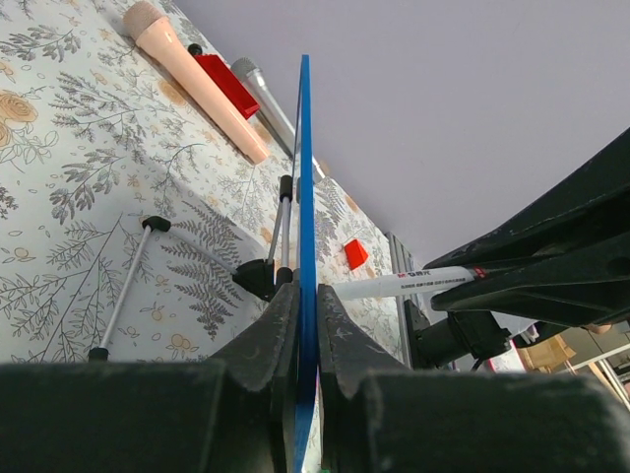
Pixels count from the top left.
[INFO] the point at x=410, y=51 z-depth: 0.728 m
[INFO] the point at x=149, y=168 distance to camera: 0.401 m
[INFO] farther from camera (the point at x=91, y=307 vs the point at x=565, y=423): The point at x=91, y=307
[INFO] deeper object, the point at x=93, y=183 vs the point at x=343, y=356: The point at x=93, y=183
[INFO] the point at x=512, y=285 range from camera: 0.181 m
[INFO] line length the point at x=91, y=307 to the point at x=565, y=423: 0.294 m
